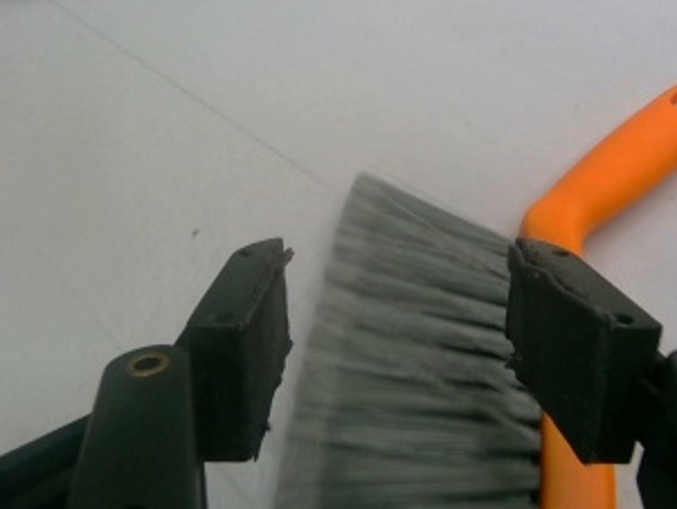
Depth of the spot at (529, 163) from the viewer (centimetres)? Leave out the unit.
Answer:
18.8
Estimate how far from the lens the brush at pixel (428, 361) is. Report lengths in centimetres. Leave out the unit.
Answer:
15.3
What's the camera's distance to the spot at (322, 230) (centimetres)? Leave out the unit.
Answer:
18.3
What is the distance between the brush at pixel (428, 361) and the spot at (217, 12), measured point to point (centimetres)? Leave out the unit.
Answer:
22.8
Which is at a greater distance from the camera, the spot at (95, 269) or the spot at (307, 43)?
Answer:
spot at (307, 43)
Is the spot at (217, 12) further back in the scene than the spot at (298, 329)? Write 1 for yes and 0 for no.
Answer:
1
what depth is the spot at (426, 91) at
Report lengths in centimetres. Leave out the unit.
Answer:
21.8
